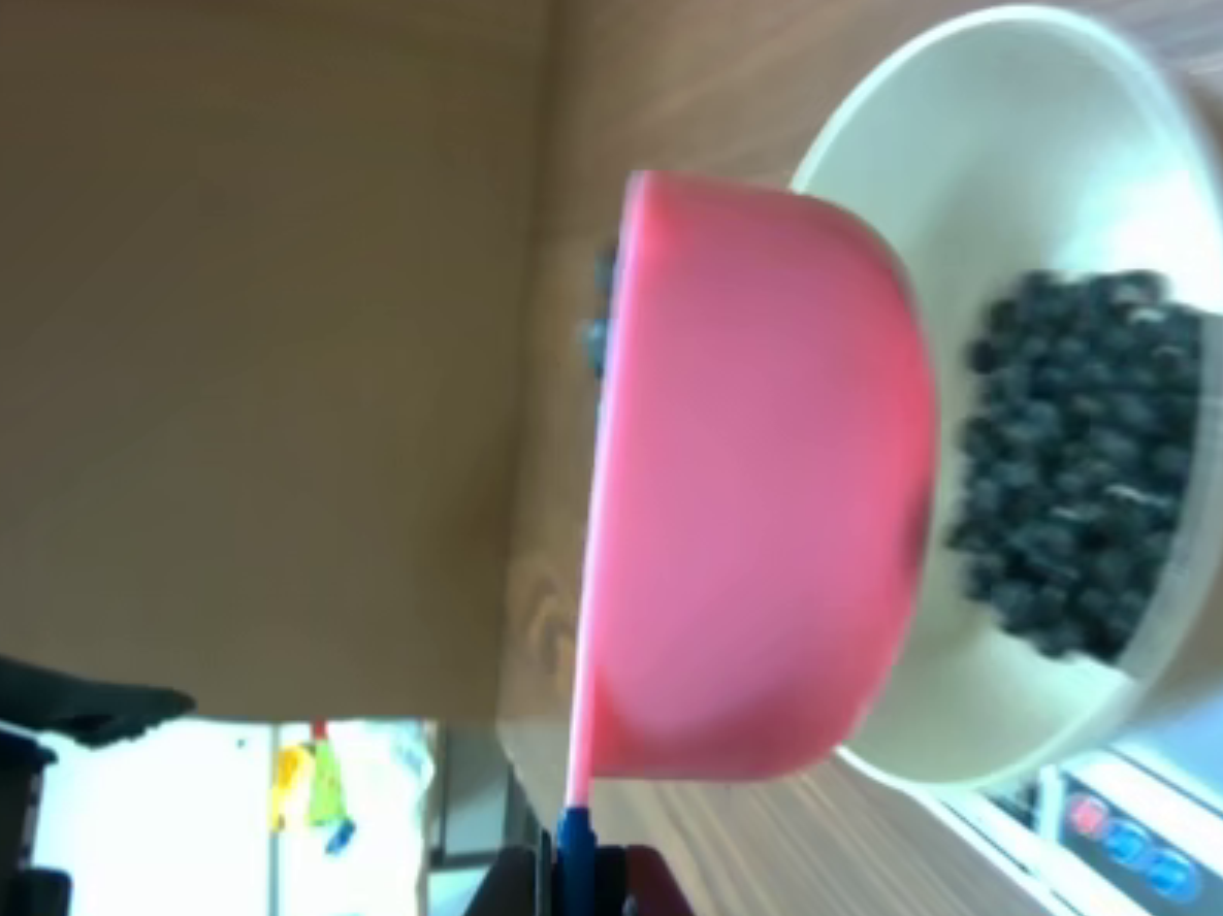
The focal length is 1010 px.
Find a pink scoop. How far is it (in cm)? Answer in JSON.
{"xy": [769, 425], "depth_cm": 9.2}
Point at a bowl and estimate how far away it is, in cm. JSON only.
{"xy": [1023, 153], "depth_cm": 24.3}
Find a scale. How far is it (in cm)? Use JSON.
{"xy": [1190, 840], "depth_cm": 24.3}
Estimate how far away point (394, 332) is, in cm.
95.1
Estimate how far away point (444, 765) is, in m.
2.364
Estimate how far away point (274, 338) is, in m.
0.922
